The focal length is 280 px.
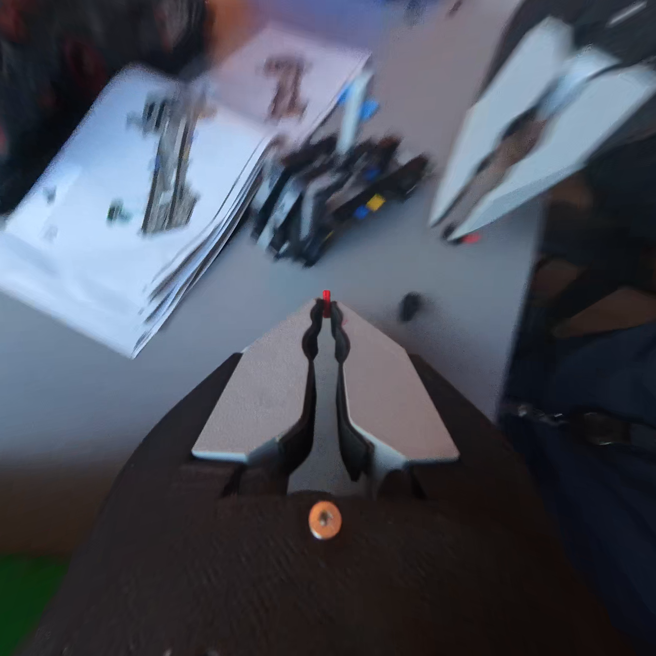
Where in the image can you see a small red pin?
(326, 301)

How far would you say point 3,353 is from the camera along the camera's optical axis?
161 millimetres

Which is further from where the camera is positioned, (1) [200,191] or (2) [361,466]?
(1) [200,191]

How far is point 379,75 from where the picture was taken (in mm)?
311

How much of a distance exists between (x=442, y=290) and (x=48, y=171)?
297 mm

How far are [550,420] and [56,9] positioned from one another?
484 mm

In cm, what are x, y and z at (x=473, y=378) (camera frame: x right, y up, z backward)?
(9.8, -3.4, -18.4)

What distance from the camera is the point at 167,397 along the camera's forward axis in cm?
16.1

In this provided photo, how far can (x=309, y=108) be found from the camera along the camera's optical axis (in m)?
0.273

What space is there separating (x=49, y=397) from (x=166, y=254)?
0.344 ft

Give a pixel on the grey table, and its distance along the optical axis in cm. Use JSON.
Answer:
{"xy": [89, 390], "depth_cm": 15.8}

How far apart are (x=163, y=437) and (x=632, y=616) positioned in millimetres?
325

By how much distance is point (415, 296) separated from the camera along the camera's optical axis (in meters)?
0.195

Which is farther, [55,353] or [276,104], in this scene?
[276,104]

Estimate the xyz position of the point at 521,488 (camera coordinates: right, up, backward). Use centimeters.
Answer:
(4.1, -3.4, -5.8)

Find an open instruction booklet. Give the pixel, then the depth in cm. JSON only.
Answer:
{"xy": [106, 213], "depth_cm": 19.1}

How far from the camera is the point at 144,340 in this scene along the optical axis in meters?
0.172

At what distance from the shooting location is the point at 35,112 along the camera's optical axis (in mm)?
188

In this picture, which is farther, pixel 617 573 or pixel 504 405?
pixel 504 405

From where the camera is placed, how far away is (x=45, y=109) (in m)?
0.192
